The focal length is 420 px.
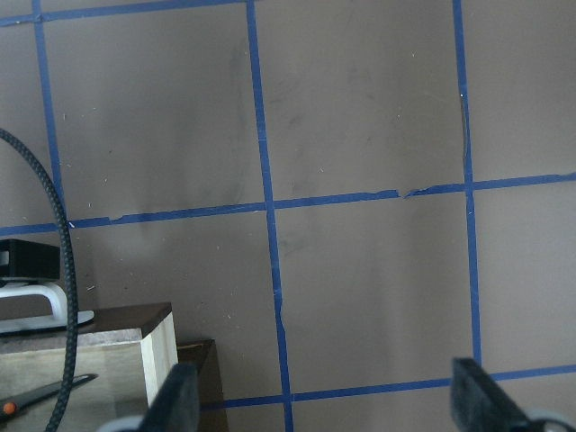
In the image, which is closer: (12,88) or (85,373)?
(85,373)

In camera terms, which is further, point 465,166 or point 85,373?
point 465,166

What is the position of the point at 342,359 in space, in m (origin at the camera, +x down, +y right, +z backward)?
(0.174, 0.065, -0.512)

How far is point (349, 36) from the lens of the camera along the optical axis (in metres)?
0.478

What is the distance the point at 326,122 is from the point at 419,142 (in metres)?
0.112

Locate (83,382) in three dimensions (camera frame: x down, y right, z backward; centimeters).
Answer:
(14.9, -18.7, -37.8)

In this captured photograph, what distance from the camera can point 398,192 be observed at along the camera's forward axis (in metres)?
0.495

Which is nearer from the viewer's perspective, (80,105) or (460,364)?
(460,364)

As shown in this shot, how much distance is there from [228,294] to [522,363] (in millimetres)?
373

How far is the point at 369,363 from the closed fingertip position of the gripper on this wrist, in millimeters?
382

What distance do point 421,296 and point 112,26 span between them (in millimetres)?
479

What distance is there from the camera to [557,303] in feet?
1.674

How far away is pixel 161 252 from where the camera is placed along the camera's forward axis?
1.632 feet

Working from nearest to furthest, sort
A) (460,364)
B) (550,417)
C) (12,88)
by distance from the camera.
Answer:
(460,364)
(12,88)
(550,417)

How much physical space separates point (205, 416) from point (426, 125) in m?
0.414

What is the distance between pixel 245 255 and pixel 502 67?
1.218 ft

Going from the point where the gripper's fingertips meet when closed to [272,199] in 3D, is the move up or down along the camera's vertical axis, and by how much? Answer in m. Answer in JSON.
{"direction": "up", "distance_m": 0.079}

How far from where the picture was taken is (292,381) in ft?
1.684

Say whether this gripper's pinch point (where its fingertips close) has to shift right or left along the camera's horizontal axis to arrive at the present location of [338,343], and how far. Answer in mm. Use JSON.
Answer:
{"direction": "right", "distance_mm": 49}

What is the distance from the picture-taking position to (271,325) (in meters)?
0.507

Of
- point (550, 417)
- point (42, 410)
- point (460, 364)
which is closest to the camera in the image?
point (460, 364)

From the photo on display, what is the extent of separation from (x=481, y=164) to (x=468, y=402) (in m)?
0.419

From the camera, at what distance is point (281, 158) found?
49.0 centimetres

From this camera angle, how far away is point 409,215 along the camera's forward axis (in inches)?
19.59

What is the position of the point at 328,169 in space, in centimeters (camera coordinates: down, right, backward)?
(-5.6, 4.6, -49.1)

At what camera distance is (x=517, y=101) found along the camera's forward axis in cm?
48.7

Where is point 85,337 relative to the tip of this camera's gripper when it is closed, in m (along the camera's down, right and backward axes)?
(0.048, -0.192, -0.208)
